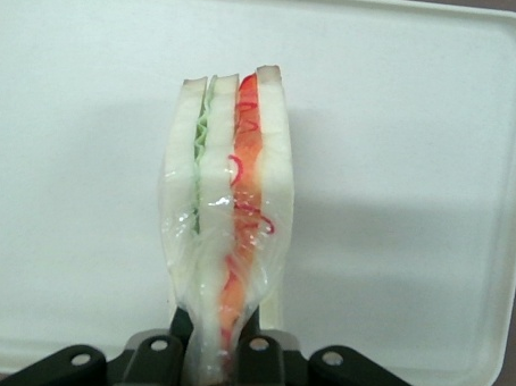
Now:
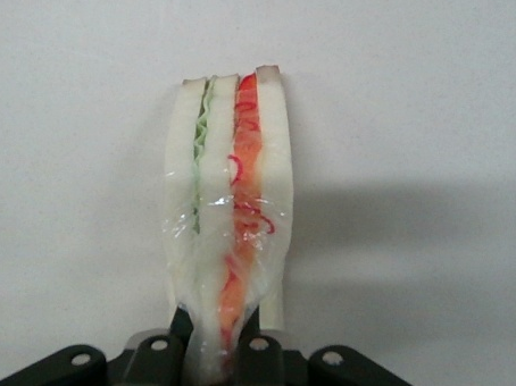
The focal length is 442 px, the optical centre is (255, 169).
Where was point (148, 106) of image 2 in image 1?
hidden
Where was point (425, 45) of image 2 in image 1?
[424, 105]
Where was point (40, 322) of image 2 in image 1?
[108, 278]
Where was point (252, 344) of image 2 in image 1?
on the gripper
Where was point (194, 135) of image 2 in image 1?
moved
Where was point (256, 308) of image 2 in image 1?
on the gripper
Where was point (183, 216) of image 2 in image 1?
moved
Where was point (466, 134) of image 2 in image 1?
[446, 174]
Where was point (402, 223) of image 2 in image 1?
[391, 233]
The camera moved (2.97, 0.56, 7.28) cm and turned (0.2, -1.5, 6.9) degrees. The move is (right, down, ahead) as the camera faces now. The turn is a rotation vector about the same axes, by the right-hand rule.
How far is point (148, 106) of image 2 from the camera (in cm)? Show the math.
Match in image 1: hidden, so can't triangulate
Estimated depth ≈ 21.9 cm
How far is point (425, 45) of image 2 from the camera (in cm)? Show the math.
Match in image 1: (424, 105)
Lens distortion: small
Without the rotation = (424, 105) rotated by (-0.2, 1.5, -6.9) degrees = (428, 85)
Shift in y = 85 - 45 = 40 px
Pixels from centre = 85 - 169 = -84 px
Depth = (focal length * move down - pixels from centre * move ahead) / shift = (442 * 0.56 - (-84) * 7.28) / 40 = (247.52 - (-611.52)) / 40 = 859.04 / 40 = 21.5 cm
